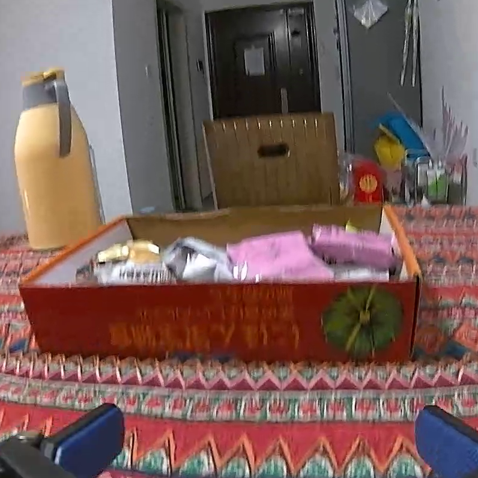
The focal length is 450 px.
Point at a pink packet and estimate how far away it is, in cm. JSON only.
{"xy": [365, 247], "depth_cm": 35.0}
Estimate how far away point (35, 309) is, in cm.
34.8
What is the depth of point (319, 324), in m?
0.32
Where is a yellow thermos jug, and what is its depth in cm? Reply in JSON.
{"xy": [51, 150], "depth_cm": 63.2}
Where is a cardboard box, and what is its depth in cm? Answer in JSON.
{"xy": [265, 320], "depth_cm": 32.0}
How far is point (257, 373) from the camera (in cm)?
32.7
